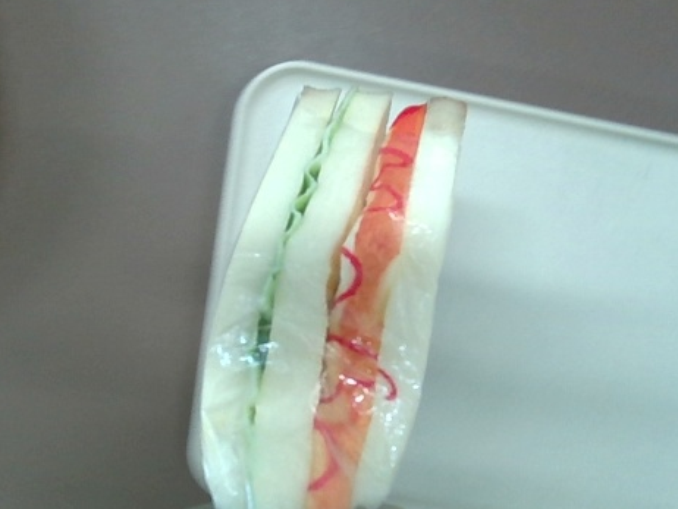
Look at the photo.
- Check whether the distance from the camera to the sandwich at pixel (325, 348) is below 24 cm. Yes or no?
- Yes
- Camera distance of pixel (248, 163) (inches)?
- Roughly 12.8 in from the viewpoint.
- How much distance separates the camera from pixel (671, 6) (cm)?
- It's roughly 30.8 cm from the lens.
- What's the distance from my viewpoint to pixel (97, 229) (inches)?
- Looks like 13.2 in.
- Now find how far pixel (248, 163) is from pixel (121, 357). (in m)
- Estimated: 0.143 m.
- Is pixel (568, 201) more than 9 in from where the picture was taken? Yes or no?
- Yes
